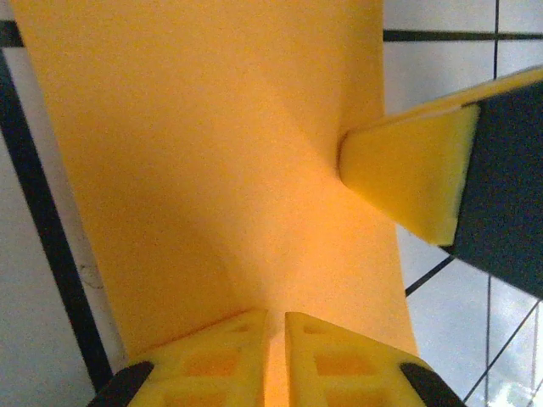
[INFO] camera range to the spot at pixel <131, 90> (mm): 66
[INFO] the spot at pixel <99, 276> camera depth (mm): 67
[INFO] the spot at pixel <133, 321> depth (mm): 72
[INFO] the spot at pixel <174, 292>/the spot at pixel <396, 70> farther from lens: spot at pixel <396, 70>
[INFO] depth at the spot at pixel <212, 308> (mm): 84
[INFO] the spot at pixel <397, 219> distance to camera (mm): 88
